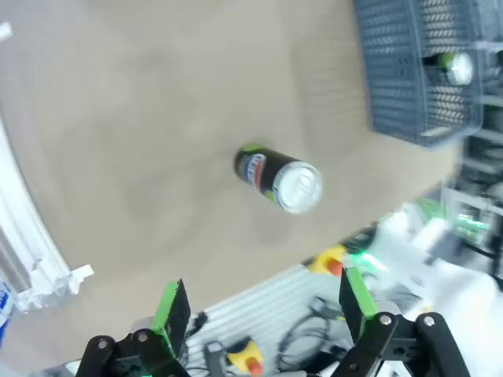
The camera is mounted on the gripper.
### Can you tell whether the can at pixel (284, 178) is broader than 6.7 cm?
No.

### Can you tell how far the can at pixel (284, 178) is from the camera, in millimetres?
Approximately 292 mm.

